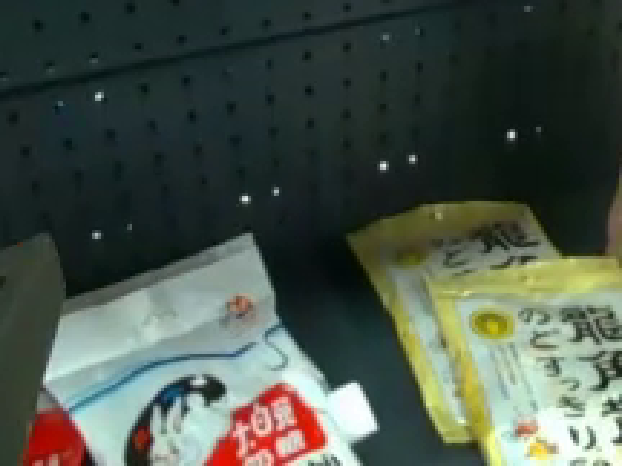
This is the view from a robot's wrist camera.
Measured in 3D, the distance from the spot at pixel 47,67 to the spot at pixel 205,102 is 3.7 inches.
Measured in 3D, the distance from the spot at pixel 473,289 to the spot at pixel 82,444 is 10.1 inches.
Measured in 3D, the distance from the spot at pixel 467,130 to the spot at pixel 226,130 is 6.8 inches.
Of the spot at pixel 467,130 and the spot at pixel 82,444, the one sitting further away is the spot at pixel 467,130.
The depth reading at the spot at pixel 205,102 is 23.0 inches.
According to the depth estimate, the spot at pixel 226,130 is 23.6 inches from the camera.
